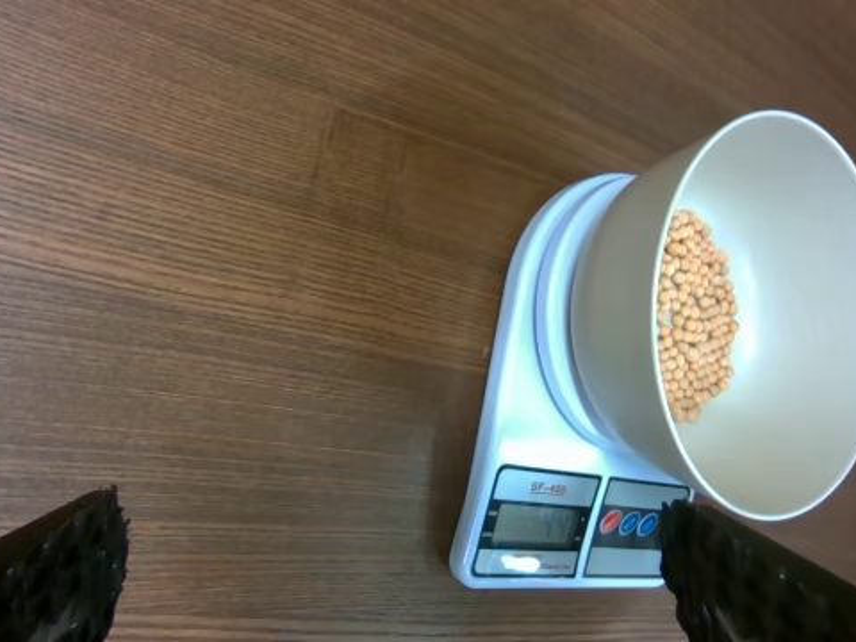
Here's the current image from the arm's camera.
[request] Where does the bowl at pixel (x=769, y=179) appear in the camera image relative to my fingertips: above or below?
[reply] above
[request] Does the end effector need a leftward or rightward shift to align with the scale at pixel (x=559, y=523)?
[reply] right
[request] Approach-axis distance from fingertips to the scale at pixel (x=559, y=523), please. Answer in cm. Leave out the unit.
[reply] 14.3
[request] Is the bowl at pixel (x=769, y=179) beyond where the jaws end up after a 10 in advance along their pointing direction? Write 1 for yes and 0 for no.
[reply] 0
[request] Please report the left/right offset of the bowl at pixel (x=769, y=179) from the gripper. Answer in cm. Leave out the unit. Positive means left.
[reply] -17.4
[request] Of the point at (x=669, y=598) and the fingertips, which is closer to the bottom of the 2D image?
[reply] the point at (x=669, y=598)
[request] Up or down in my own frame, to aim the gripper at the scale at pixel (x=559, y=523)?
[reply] down
